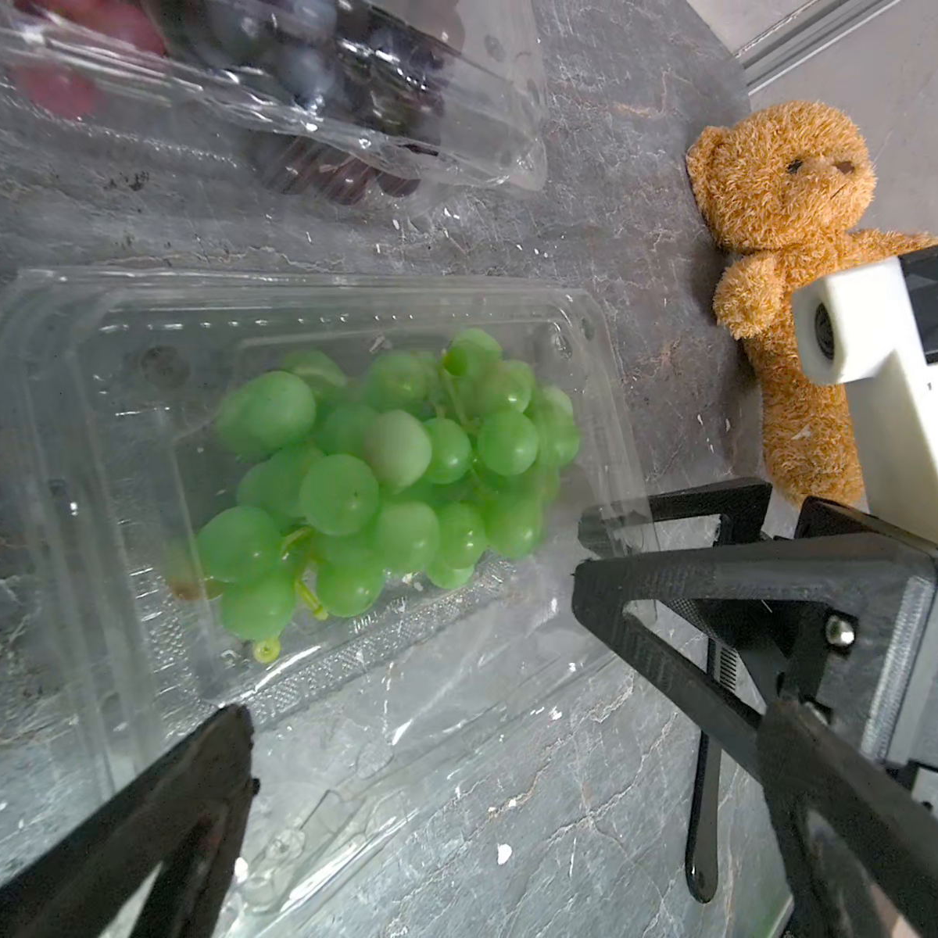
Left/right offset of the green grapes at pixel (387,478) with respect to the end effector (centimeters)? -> 3.0 centimeters to the left
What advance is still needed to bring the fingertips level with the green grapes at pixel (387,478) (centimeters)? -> about 4.9 centimeters
